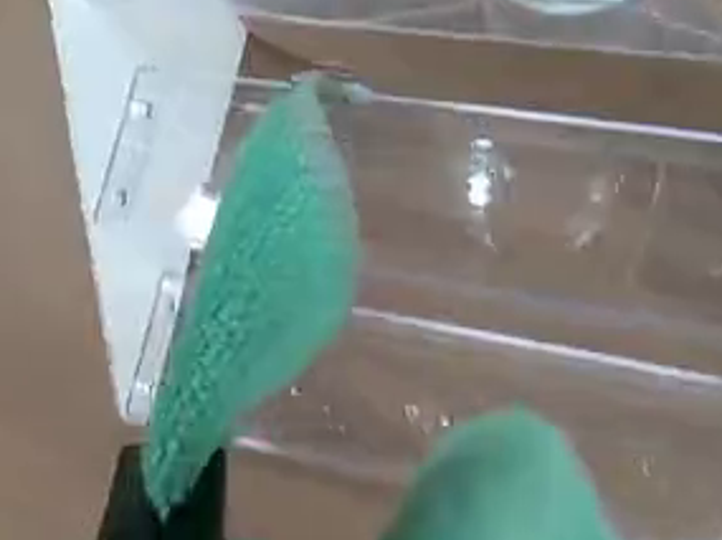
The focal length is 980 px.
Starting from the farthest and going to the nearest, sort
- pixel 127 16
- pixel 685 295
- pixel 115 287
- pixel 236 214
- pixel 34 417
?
pixel 34 417 → pixel 685 295 → pixel 115 287 → pixel 127 16 → pixel 236 214

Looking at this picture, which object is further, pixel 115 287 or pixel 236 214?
pixel 115 287

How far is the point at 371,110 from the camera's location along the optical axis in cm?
55.5

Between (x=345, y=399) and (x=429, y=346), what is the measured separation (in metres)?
0.05

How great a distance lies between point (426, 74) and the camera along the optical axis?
0.55m

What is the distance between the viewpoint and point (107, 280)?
451mm

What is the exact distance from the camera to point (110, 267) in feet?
1.48

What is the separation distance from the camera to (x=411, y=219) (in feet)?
1.76

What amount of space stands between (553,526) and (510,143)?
1.235ft

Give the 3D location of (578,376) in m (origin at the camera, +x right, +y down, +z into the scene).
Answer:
(0.104, 0.050, 0.503)

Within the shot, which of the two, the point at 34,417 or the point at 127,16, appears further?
the point at 34,417

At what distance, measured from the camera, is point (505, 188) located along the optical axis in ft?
1.74

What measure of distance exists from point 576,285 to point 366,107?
0.15 metres

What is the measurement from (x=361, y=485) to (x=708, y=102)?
0.863 feet

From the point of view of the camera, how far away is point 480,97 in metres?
0.55

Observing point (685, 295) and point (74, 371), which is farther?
point (74, 371)

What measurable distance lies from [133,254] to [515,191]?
20.3 centimetres

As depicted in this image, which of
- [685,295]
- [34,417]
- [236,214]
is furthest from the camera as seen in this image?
[34,417]

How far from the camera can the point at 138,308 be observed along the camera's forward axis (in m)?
0.49

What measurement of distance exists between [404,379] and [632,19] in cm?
23.8

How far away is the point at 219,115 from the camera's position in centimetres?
55.4

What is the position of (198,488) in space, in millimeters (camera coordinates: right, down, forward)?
(-22, 29, 135)

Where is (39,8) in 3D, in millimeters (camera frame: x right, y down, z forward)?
(-209, -170, 606)
